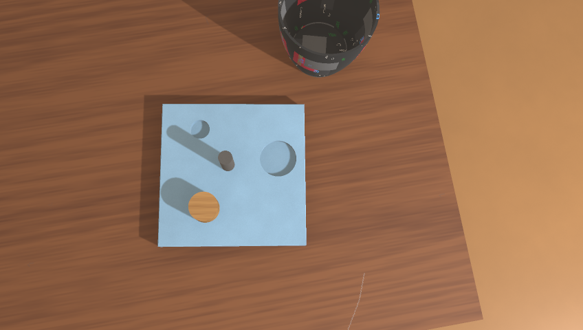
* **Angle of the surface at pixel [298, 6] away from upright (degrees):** 10
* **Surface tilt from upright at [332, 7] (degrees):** 12
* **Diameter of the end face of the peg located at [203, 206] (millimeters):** 25
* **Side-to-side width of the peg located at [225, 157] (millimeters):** 12
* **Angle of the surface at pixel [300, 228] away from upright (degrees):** 90
